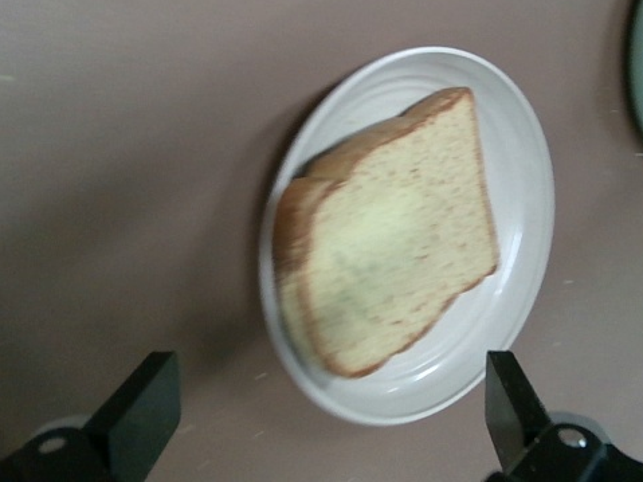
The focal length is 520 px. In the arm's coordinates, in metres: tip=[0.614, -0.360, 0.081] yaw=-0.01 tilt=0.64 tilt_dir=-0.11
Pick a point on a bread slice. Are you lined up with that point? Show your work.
Bread slice: at (384, 232)
Going straight down, the gripper lands at: (222, 277)
Error right in the picture: about 0.071 m
Error up in the picture: about 0.015 m
Picture right, in the arm's axes = (cos(yaw), sin(yaw)) = (cos(-0.01), sin(-0.01)) = (1.000, -0.010)
Picture up, in the arm's axes = (-sin(yaw), cos(yaw)) = (0.010, 1.000)
Move = error right * picture right + error up * picture up = 0.071 * (1.000, -0.010) + 0.015 * (0.010, 1.000) = (0.071, 0.014) m
New position = tip + move = (0.614, -0.360) + (0.071, 0.014) = (0.685, -0.346) m
Distance to move = sqrt(0.071^2 + 0.014^2) = 0.072 m
Lined up (within 0.02 m)? 0.072 >= 0.02, so no
